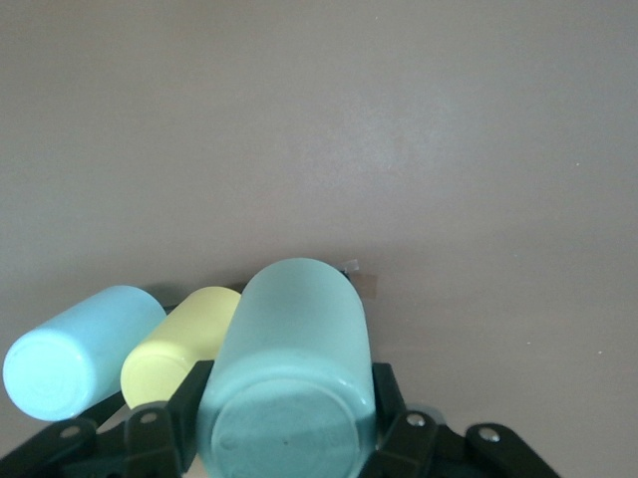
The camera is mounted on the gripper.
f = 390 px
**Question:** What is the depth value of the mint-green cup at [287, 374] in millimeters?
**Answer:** Around 110 mm.

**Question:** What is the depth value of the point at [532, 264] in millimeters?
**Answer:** Around 365 mm.

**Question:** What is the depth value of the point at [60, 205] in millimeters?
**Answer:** Around 377 mm.

